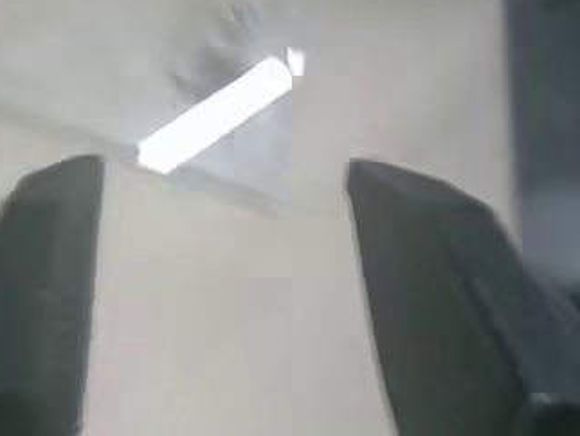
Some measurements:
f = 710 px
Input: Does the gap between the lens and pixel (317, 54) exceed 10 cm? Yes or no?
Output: yes
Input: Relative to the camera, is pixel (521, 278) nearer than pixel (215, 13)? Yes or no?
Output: yes
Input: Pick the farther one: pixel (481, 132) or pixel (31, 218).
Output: pixel (481, 132)
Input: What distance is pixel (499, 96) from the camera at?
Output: 27 cm
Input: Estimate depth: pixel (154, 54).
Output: 22 cm
